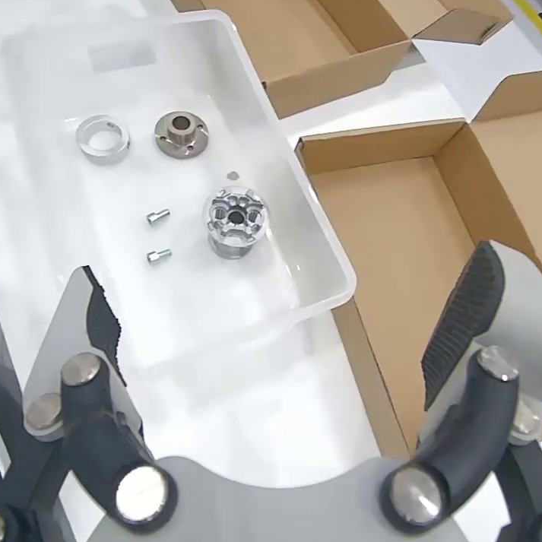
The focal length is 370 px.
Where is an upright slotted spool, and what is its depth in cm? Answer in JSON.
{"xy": [232, 223], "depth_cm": 31.2}
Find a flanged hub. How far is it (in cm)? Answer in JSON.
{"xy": [179, 134], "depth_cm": 37.2}
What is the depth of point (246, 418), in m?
0.305
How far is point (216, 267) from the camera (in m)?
0.347
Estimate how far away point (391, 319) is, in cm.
36.5
